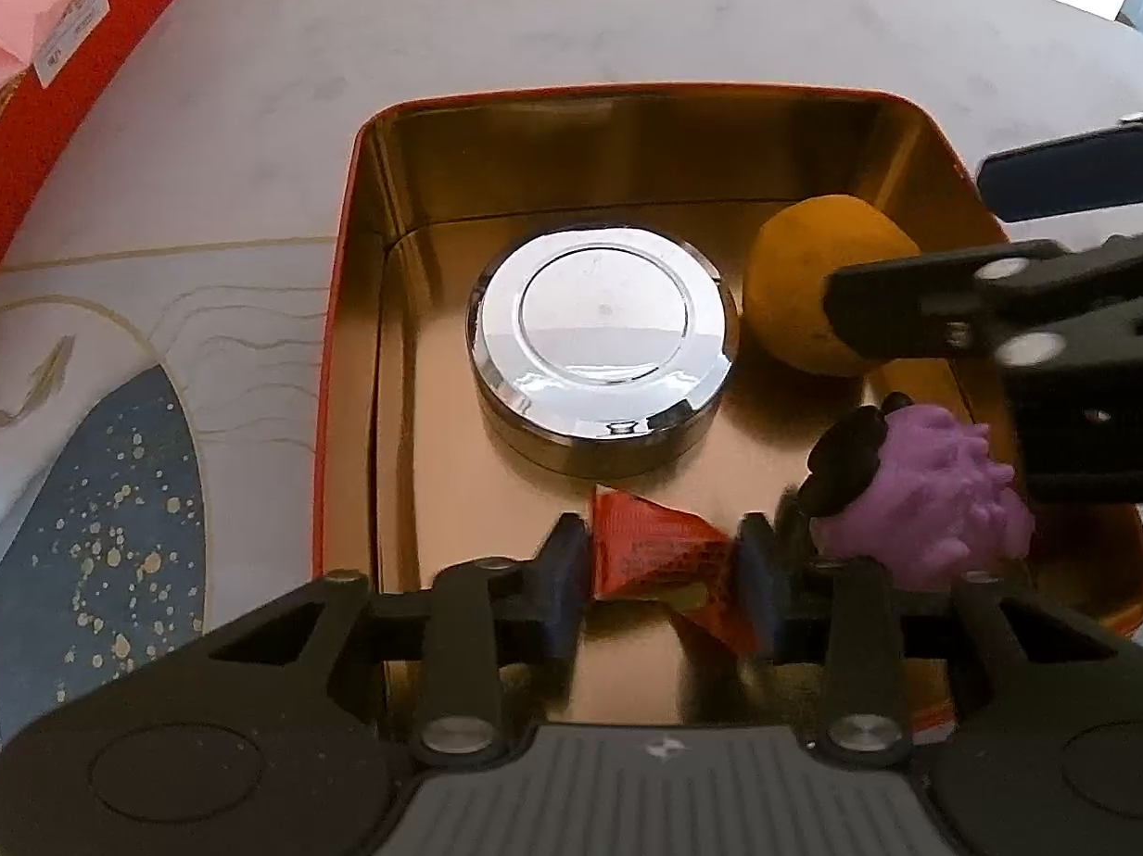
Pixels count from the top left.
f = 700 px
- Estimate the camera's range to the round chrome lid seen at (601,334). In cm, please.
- Approximately 18.5 centimeters.
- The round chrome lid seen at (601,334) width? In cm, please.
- Approximately 7.3 centimeters.
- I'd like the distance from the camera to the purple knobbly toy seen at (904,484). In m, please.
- Approximately 0.147 meters.
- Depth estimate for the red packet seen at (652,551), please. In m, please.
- Approximately 0.146 meters.
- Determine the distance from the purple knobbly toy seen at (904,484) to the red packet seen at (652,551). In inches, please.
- Approximately 2.3 inches.
